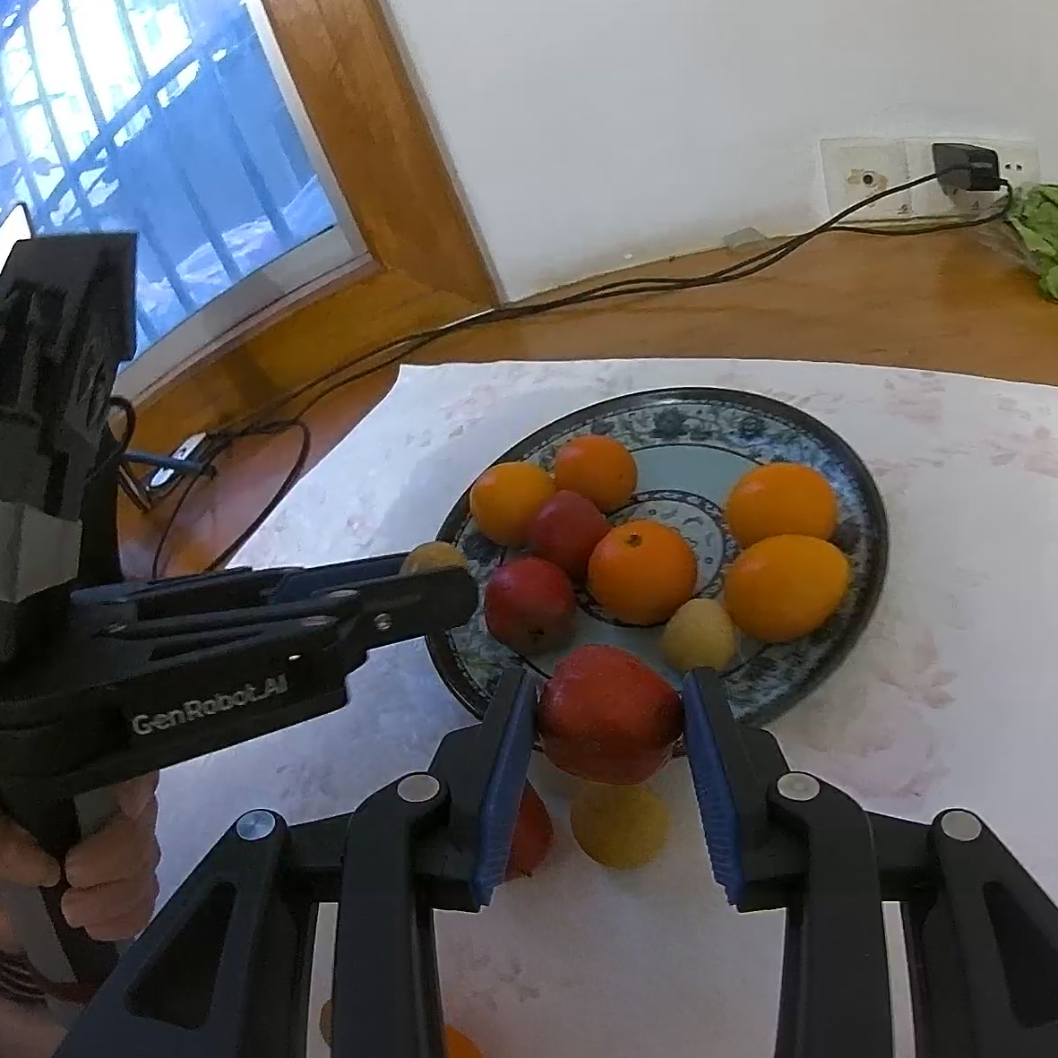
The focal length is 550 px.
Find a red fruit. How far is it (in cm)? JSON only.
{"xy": [530, 831], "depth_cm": 13.4}
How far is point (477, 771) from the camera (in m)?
0.084
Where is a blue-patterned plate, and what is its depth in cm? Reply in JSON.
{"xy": [865, 513], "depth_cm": 18.0}
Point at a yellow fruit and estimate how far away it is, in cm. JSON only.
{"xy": [620, 821], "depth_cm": 13.2}
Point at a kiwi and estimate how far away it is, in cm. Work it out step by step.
Location: (698, 634)
Edges: (662, 636), (735, 636)
Size in the image = 735 - 662 = 73 px
True size ~ 2.2 cm
Distance = focal length * true size / size in the image = 550 * 2.2 / 73 = 16.6 cm
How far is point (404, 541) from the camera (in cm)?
26.6
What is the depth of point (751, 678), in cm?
16.2
